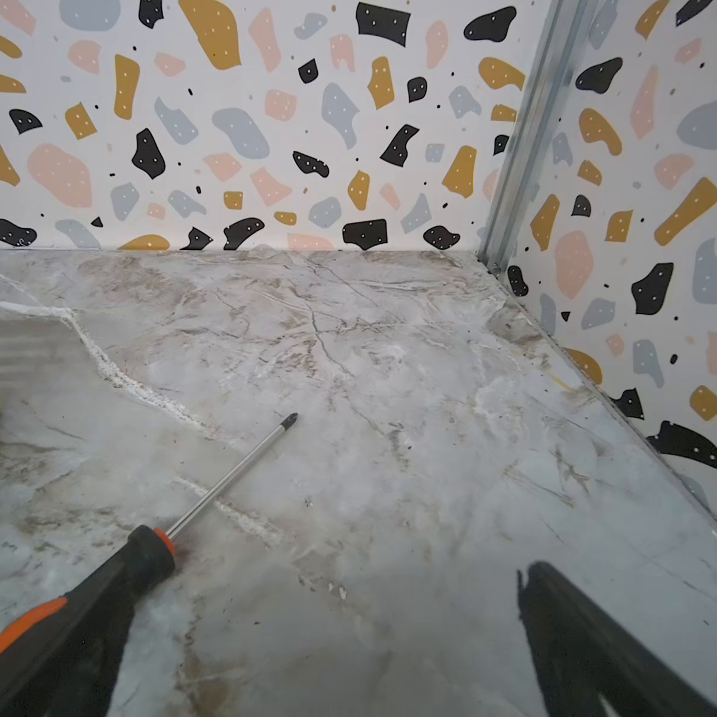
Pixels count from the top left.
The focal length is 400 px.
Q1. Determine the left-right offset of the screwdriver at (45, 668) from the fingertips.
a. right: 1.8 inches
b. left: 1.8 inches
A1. b

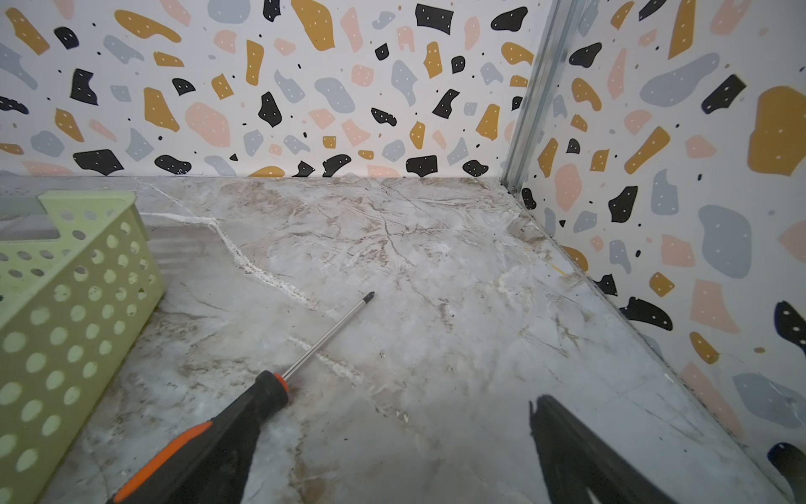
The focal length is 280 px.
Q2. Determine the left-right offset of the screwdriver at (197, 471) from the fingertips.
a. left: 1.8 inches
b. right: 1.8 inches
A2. a

